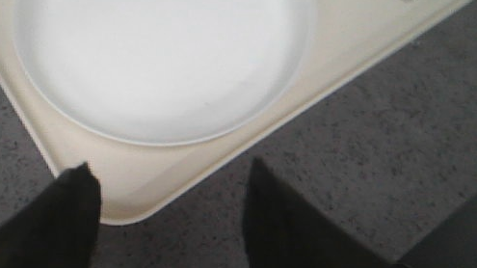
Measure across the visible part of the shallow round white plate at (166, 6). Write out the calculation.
Physical size ≈ 18.6 cm
Edges: (14, 17), (314, 17)
Apparent size = 314 - 14 = 300 px
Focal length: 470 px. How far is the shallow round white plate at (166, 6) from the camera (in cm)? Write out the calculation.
Depth = focal length · physical size / apparent size = 470 · 18.6 / 300 = 29.1 cm
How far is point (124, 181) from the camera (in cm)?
26.9
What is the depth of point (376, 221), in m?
0.262
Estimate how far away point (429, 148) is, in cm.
27.9
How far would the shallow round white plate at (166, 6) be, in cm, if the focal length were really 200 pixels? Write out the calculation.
Depth = focal length · physical size / apparent size = 200 · 18.6 / 300 = 12.4 cm
